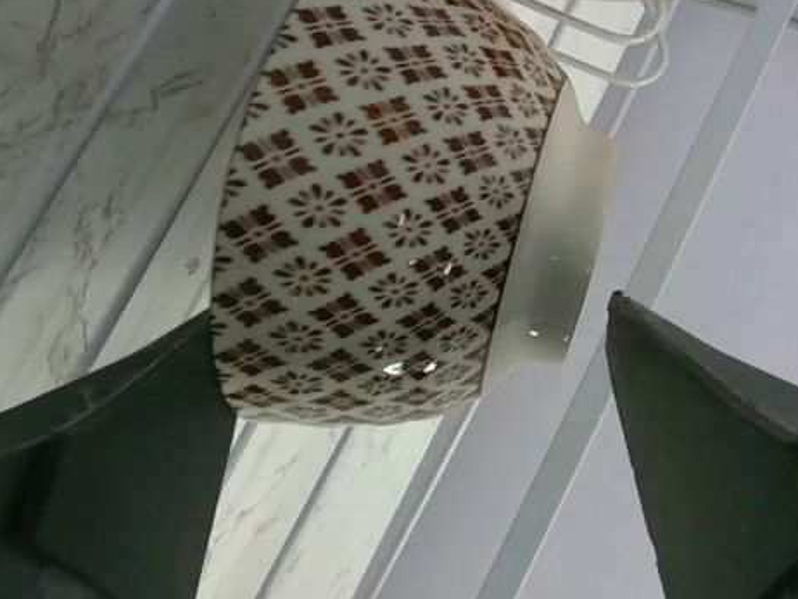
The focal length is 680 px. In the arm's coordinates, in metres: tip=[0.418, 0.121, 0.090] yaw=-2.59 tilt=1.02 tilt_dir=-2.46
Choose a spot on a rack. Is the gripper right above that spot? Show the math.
Rack: at (646, 282)
Where the gripper would land: (177, 190)
Offset right in the image: about 0.070 m
Offset up in the image: about -0.039 m
Image right, in the arm's axes = (cos(yaw), sin(yaw)) = (cos(-2.59), sin(-2.59)) = (-0.852, -0.524)
Image up, in the arm's axes = (-sin(yaw), cos(yaw)) = (0.524, -0.852)
Move = offset right * image right + offset up * image up = 0.070 * (-0.852, -0.524) + (-0.039) * (0.524, -0.852) = (-0.080, -0.003) m
Goal = tip + move = (0.418, 0.121) + (-0.080, -0.003) = (0.338, 0.118) m
Length of the move = sqrt((-0.080)^2 + (-0.003)^2) = 0.080 m
Lined up (within 0.02 m)? 0.080 >= 0.02, so no
